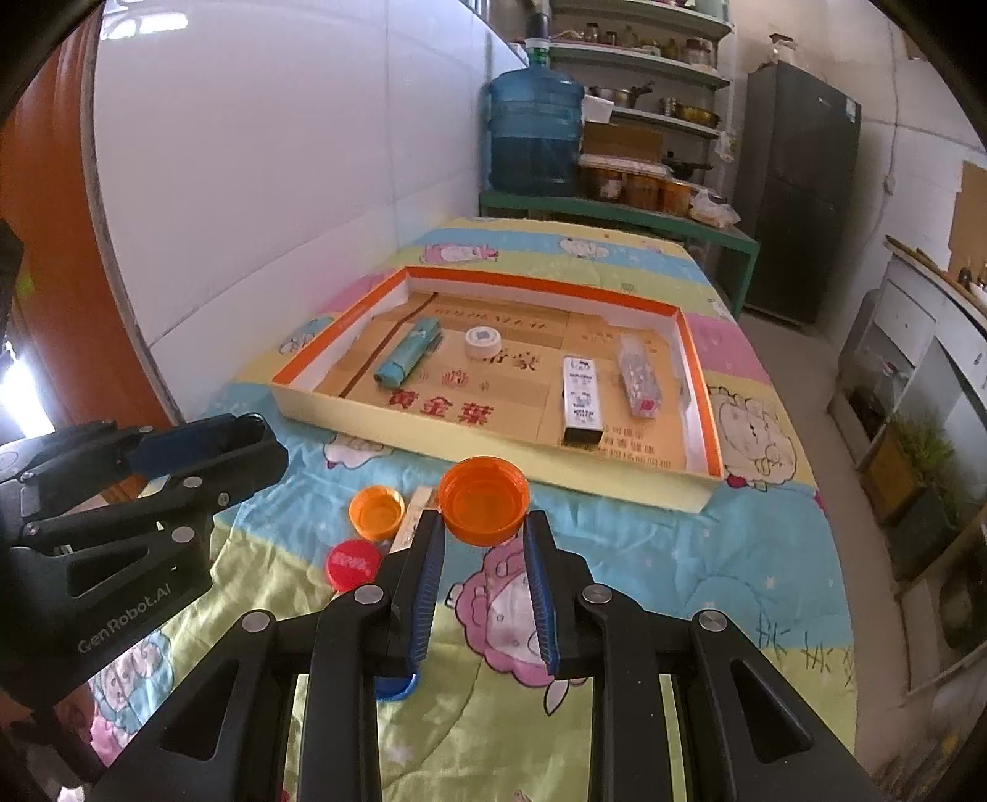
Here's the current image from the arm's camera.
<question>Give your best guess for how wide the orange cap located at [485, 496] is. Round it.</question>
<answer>3 cm</answer>
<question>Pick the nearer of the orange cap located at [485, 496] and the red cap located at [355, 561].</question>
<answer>the orange cap</answer>
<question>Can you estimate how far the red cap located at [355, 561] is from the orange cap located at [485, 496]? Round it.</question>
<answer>9 cm</answer>
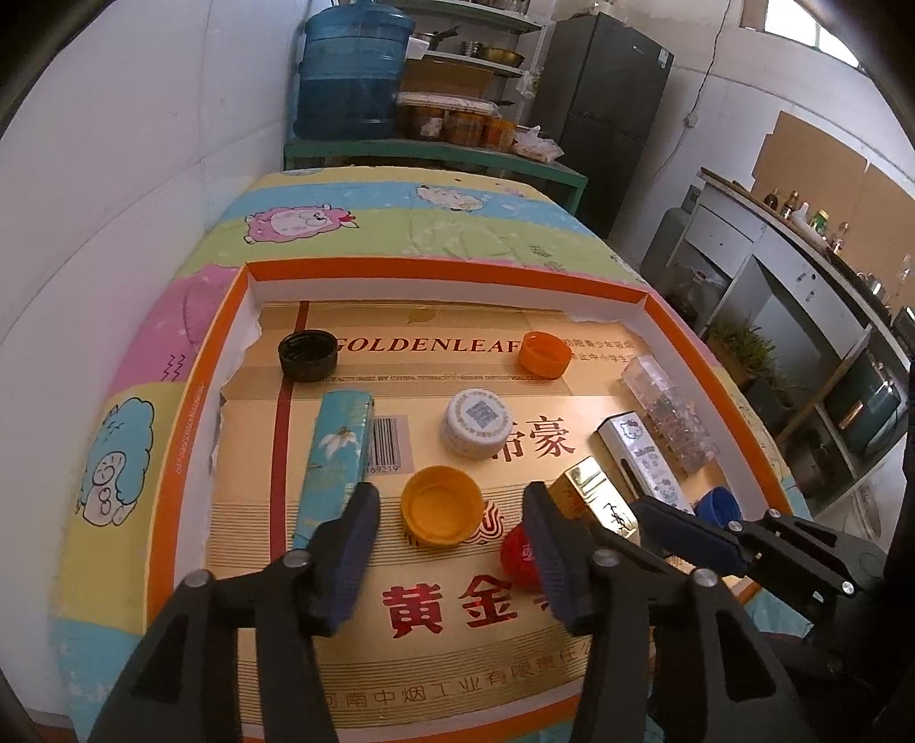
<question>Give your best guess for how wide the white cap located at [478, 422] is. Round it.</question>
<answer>3 cm</answer>
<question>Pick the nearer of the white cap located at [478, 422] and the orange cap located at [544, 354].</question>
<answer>the white cap</answer>
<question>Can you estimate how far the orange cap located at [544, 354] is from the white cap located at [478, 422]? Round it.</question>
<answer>8 cm</answer>
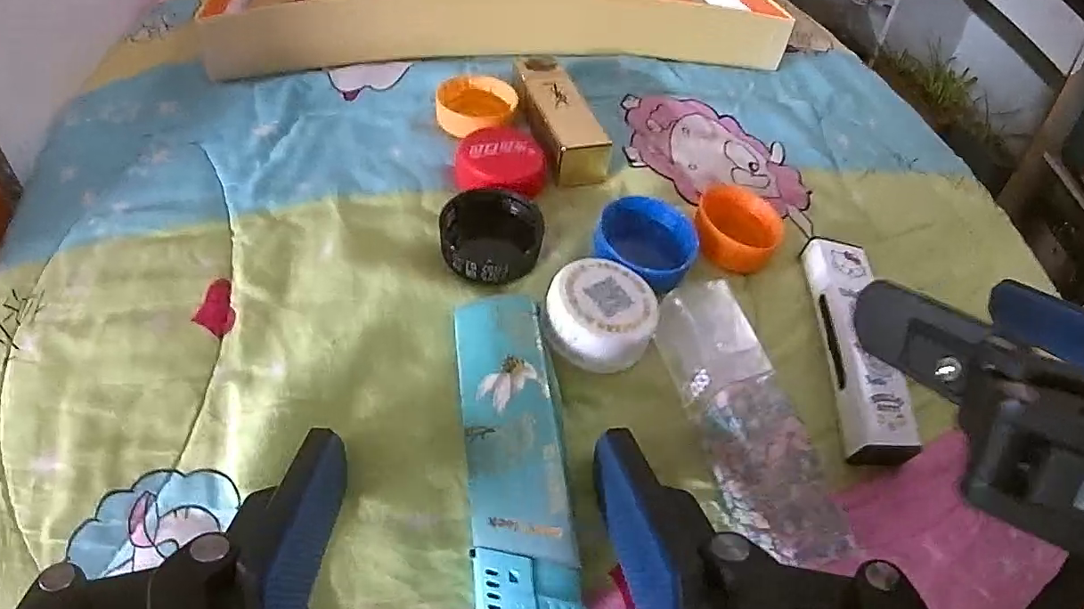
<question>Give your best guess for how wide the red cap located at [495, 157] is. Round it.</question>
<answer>3 cm</answer>
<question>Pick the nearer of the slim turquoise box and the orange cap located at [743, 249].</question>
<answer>the slim turquoise box</answer>
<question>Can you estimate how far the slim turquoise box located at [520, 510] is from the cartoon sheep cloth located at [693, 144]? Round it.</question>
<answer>16 cm</answer>
